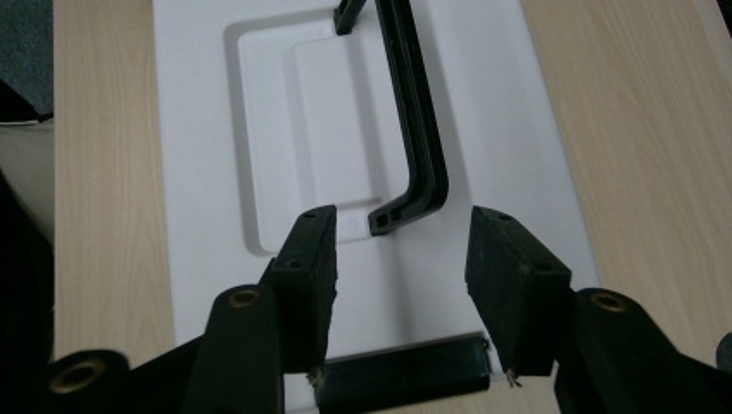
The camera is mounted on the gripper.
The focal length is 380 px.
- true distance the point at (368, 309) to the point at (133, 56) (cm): 33
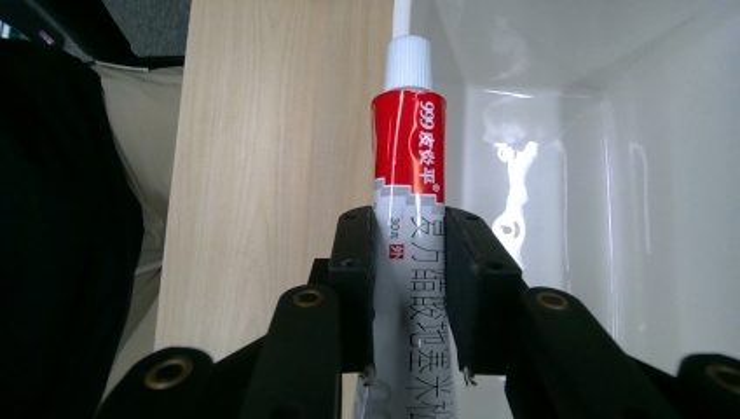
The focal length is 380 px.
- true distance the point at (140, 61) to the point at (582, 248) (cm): 52
